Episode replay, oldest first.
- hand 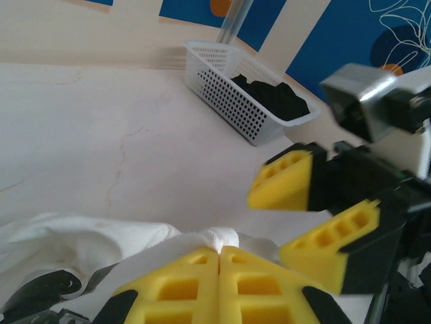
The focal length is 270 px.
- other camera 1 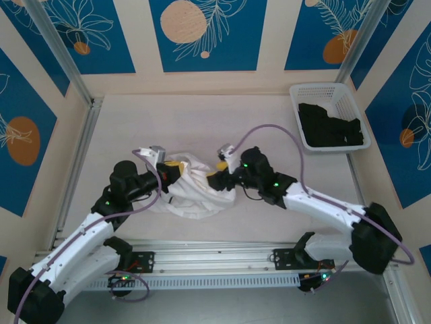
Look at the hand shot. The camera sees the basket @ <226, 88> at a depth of 0.609 metres.
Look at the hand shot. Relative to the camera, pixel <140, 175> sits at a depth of 0.418 metres.
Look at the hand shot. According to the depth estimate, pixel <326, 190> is 0.230 metres from the camera.
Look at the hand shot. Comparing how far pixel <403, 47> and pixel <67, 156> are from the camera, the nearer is pixel <67, 156>.
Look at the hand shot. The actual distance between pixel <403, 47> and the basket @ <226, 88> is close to 0.411 metres.
